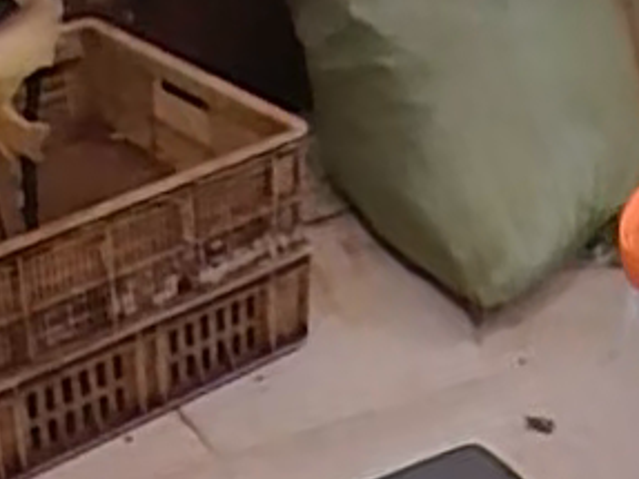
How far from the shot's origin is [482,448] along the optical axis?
0.664 metres

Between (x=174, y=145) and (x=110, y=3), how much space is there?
0.318m

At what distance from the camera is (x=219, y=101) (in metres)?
1.546

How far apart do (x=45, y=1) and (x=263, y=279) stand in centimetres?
40.7

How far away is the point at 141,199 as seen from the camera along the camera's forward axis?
1.347 m

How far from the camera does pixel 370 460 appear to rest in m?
0.661

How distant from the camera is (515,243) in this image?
164.1 centimetres

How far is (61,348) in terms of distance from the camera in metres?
1.348

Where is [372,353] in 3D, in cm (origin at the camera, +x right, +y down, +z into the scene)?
(5.9, 13.0, 159.3)

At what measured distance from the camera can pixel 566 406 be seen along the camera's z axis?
2.338ft

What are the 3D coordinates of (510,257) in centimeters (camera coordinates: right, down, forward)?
(21.7, 2.1, 163.9)

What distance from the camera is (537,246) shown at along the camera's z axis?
5.413 ft

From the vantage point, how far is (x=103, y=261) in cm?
132.4

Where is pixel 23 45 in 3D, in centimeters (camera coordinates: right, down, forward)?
(-27.2, -17.9, 124.2)
